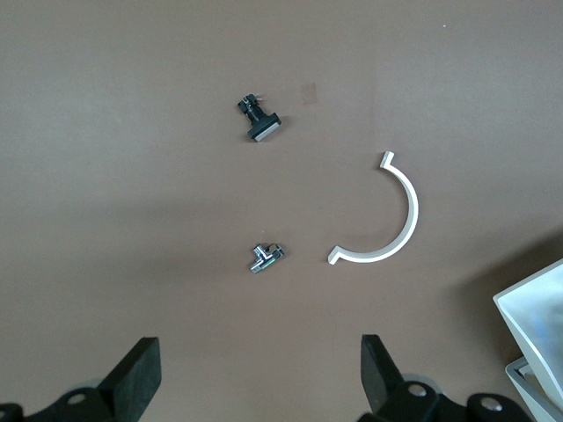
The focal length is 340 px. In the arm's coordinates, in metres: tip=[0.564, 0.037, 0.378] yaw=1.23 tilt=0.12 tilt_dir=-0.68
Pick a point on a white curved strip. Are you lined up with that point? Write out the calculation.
White curved strip: pixel (339, 252)
Going straight down, the gripper lands at: (287, 205)
Gap right in the picture: about 0.082 m
Gap up in the picture: about -0.076 m
Picture right, in the arm's axes = (cos(yaw), sin(yaw)) = (cos(1.23), sin(1.23)) = (0.334, 0.942)
Picture up, in the arm's axes = (-sin(yaw), cos(yaw)) = (-0.942, 0.334)
Move = gap right * picture right + gap up * picture up = 0.082 * (0.334, 0.942) + (-0.076) * (-0.942, 0.334) = (0.099, 0.052) m
Goal = tip + move = (0.564, 0.037) + (0.099, 0.052) = (0.663, 0.089) m
Length of the move = sqrt(0.099^2 + 0.052^2) = 0.112 m
Lined up (within 0.02 m)? 0.112 >= 0.02, so no
